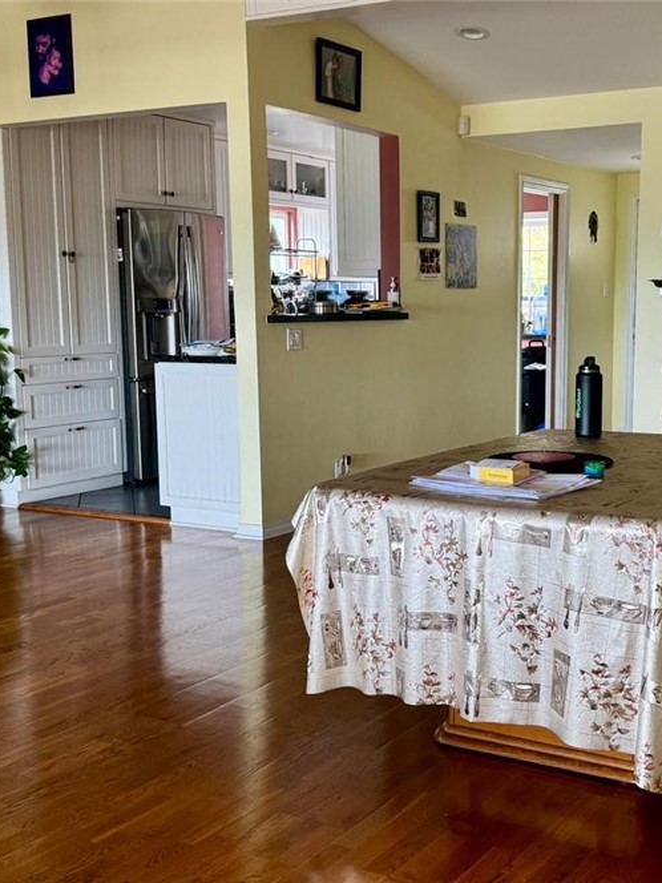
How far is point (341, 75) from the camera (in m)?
5.398
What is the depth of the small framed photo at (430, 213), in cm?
621.9
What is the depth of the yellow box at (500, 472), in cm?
244.5
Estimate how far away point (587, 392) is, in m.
3.152
